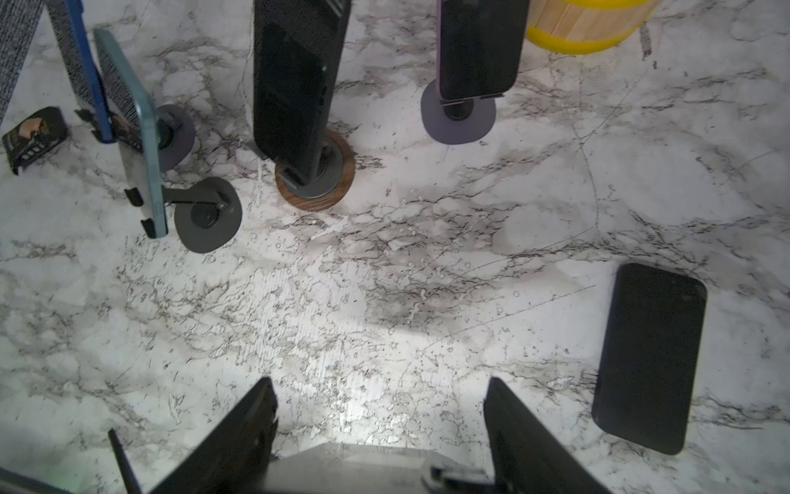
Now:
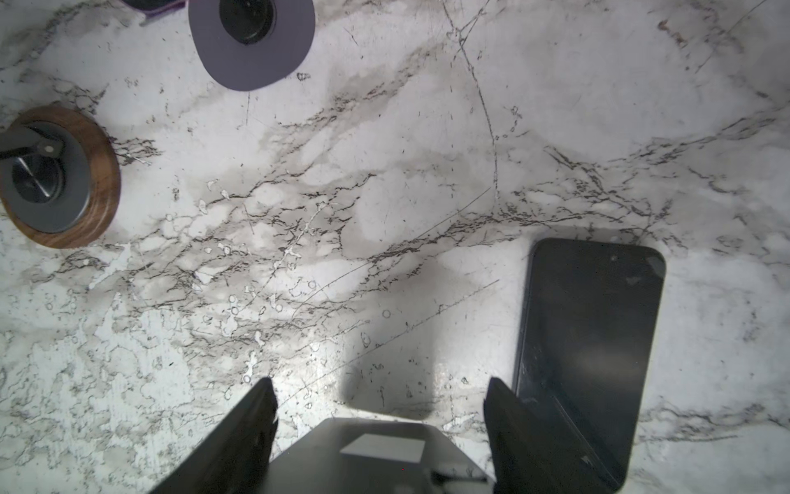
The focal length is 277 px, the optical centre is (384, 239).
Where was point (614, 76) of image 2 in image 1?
[670, 179]
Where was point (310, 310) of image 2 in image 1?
[463, 282]
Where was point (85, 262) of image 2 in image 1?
[313, 222]
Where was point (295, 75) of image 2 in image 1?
[479, 142]
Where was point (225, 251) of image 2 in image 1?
[412, 232]
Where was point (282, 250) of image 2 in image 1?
[451, 239]
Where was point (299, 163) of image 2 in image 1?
[472, 189]
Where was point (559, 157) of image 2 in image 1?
[637, 217]
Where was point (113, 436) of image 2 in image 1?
[295, 347]
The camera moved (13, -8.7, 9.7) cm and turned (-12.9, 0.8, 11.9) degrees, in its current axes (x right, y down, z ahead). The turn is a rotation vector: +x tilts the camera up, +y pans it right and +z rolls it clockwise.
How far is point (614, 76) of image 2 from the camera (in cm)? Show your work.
Match in image 1: (670, 179)
Lens distortion: small, but non-square pixels can throw off triangulation
Depth ≈ 16.2 cm
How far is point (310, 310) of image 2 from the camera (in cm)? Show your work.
Match in image 1: (463, 282)
Lens distortion: small
Corrected for the turn = (463, 282) rotated by (12.9, -0.8, -11.9) degrees = (459, 203)
Parallax in x = 459 - 310 = 149 px
Pixels from centre = 459 - 384 = 75 px
Depth = (focal length × move right - pixels from centre × move ahead) / parallax = (277 × 13 - 75 × 9.7) / 149 = (3601 - 727.5) / 149 = 2873.5 / 149 = 19.3 cm
